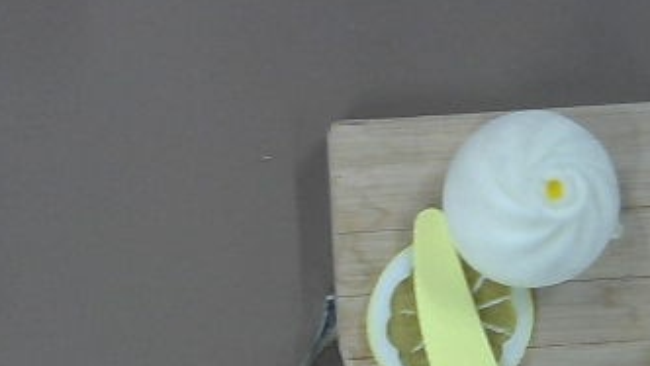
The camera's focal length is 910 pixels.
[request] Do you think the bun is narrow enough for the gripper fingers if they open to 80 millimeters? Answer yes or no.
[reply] Yes.
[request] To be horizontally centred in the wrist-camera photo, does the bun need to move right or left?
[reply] Left.
